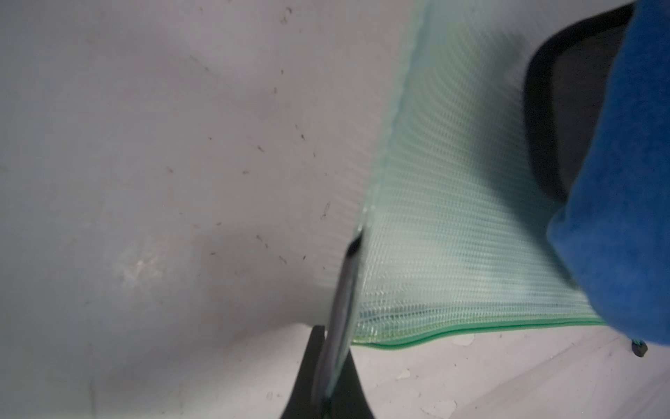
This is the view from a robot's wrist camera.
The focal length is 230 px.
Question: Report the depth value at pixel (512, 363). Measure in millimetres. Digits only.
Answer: 168

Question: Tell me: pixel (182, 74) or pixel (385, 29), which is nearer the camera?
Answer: pixel (182, 74)

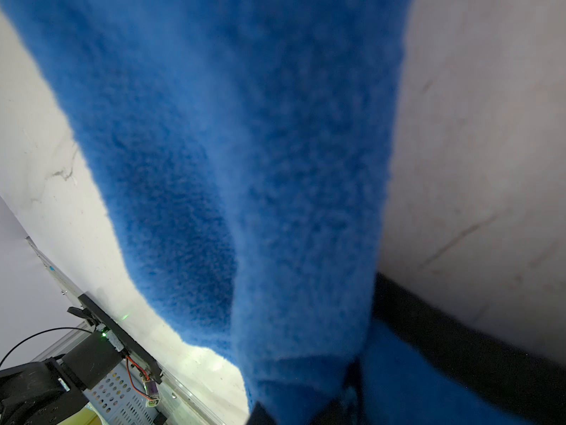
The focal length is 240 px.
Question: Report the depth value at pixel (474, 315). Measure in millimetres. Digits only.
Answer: 59

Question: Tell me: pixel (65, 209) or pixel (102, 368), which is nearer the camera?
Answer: pixel (65, 209)

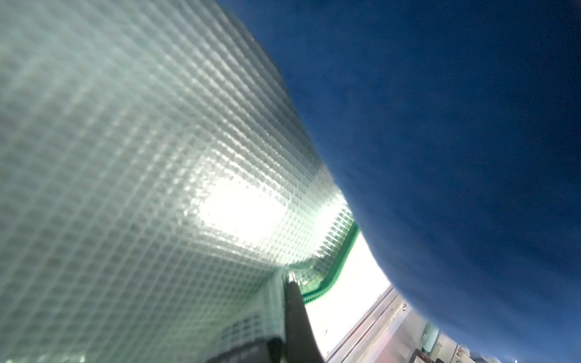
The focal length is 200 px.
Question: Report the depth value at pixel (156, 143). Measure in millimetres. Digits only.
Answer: 51

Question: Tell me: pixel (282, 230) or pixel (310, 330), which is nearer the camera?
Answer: pixel (310, 330)

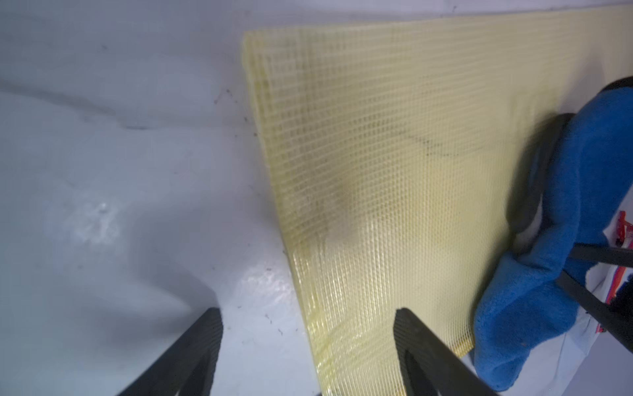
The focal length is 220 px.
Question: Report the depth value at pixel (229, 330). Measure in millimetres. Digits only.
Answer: 104

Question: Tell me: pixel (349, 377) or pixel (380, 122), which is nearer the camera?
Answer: pixel (380, 122)

